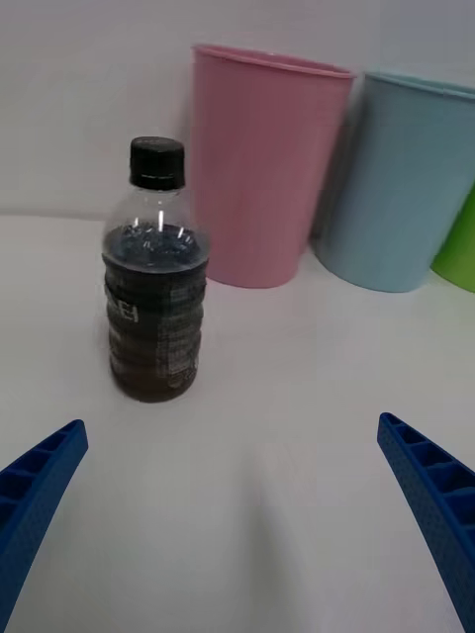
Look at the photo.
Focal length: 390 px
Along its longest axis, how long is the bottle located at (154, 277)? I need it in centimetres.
Estimated 18.4 centimetres.
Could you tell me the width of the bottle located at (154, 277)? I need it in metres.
I'd estimate 0.063 metres.
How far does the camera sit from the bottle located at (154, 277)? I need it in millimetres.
Close to 231 millimetres.
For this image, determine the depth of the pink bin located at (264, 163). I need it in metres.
Its depth is about 0.369 metres.
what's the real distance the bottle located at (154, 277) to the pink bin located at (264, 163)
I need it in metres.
Roughly 0.200 metres in a straight line.
